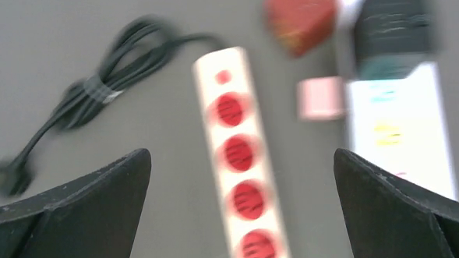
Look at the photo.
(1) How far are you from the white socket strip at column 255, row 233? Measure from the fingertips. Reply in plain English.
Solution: It measures 0.155 m.
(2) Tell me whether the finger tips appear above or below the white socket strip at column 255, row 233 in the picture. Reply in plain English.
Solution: The finger tips appear above the white socket strip at column 255, row 233 in the picture.
